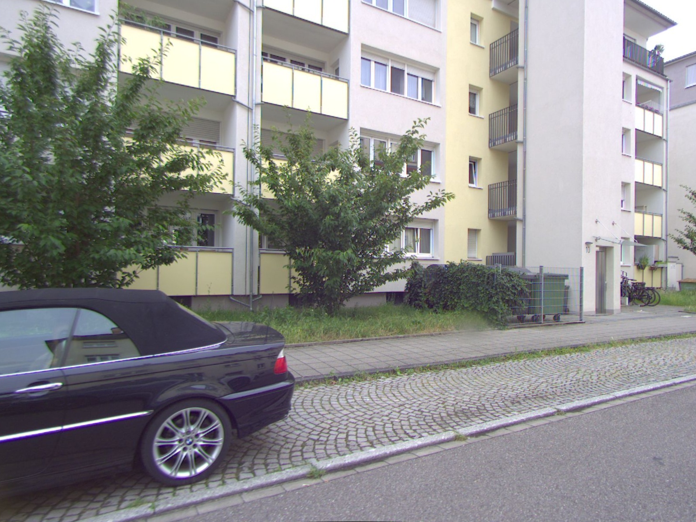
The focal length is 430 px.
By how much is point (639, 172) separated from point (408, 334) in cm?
2152

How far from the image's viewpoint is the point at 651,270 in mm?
23841

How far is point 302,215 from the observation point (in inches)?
414

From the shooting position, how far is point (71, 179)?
7.00 metres

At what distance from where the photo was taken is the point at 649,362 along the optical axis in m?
7.20

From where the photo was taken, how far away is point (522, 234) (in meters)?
15.7

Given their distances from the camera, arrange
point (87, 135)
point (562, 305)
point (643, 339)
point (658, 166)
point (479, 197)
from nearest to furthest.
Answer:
point (87, 135)
point (643, 339)
point (562, 305)
point (479, 197)
point (658, 166)

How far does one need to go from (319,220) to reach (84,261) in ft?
14.3

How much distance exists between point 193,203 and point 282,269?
3.43m

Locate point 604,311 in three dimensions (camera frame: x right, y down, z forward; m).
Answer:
(8.62, 1.63, 14.13)

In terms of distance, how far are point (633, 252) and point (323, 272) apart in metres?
23.0

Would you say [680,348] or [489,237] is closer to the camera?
[680,348]

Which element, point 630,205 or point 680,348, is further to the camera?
point 630,205

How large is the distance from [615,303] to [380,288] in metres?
8.37

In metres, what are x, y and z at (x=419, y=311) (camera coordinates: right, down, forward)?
(1.94, 1.32, 11.61)

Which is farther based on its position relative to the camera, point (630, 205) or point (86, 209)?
point (630, 205)

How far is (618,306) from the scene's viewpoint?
1532 cm

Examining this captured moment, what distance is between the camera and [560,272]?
460 inches

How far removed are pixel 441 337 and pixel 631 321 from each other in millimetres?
6639

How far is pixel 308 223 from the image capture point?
1094cm

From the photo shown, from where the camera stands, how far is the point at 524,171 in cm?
1562

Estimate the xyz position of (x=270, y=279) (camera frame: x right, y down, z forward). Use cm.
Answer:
(-233, 55, 1301)

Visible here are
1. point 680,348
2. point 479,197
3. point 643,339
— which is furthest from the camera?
point 479,197
